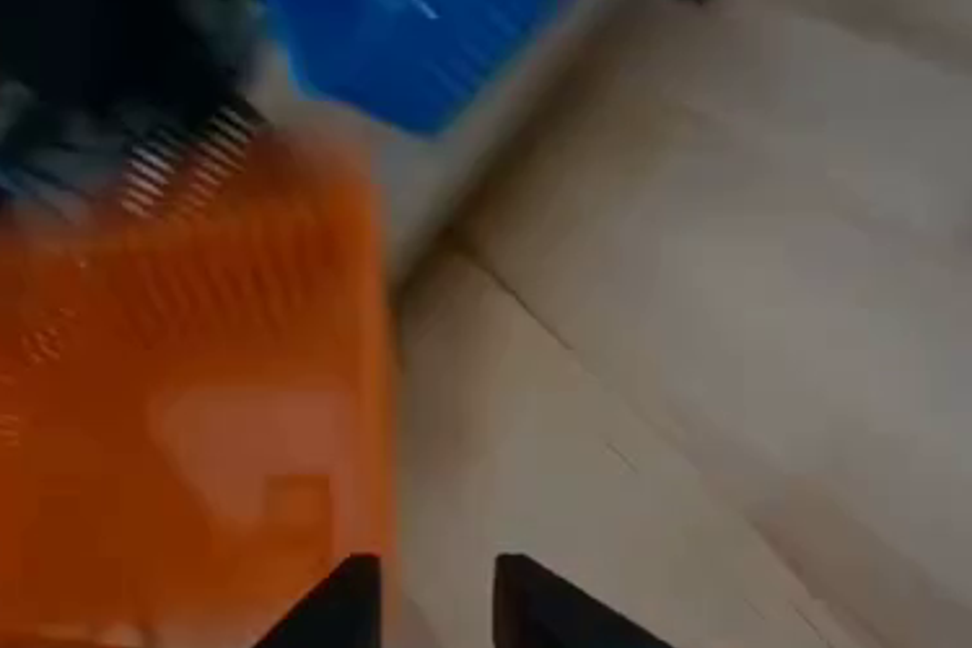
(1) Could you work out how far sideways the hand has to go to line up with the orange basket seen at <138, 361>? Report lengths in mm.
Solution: 84 mm left.
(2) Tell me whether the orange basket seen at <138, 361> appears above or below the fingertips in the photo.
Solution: The orange basket seen at <138, 361> appears above the fingertips in the photo.
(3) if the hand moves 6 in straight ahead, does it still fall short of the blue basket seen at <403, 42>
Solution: Yes
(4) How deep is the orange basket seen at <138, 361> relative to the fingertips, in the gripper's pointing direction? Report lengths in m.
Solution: Something like 0.155 m.
